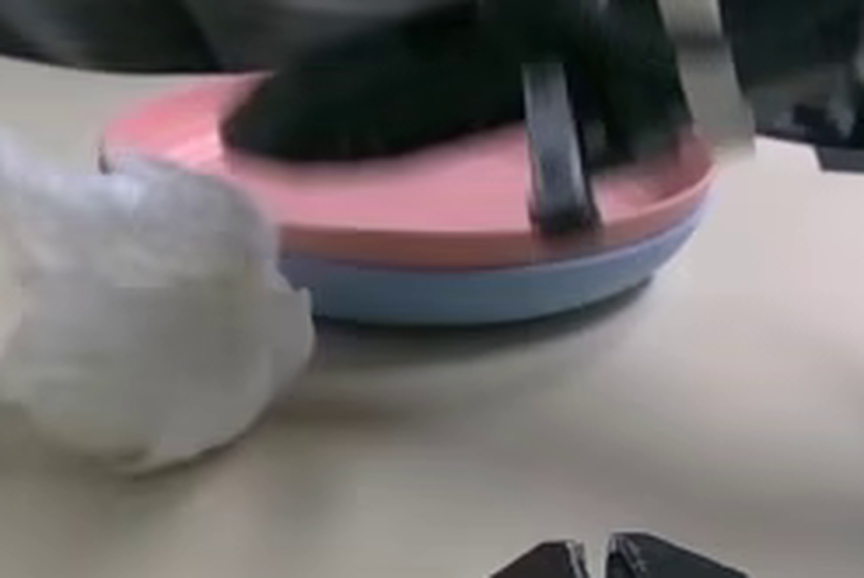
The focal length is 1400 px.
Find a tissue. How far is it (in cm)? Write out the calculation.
Location: (162, 334)
Endpoints: (100, 457), (157, 162)
Apparent size = √((157 − 100)² + (457 − 162)²) = 300 px
Actual size ≈ 6.6 cm
Distance = focal length × actual size ÷ apparent size = 1400 × 6.6 ÷ 300 = 30.8 cm
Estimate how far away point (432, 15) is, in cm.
27.7
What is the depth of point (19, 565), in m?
0.28
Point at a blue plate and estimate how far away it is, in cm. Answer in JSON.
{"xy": [596, 281], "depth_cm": 39.5}
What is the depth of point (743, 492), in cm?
32.8
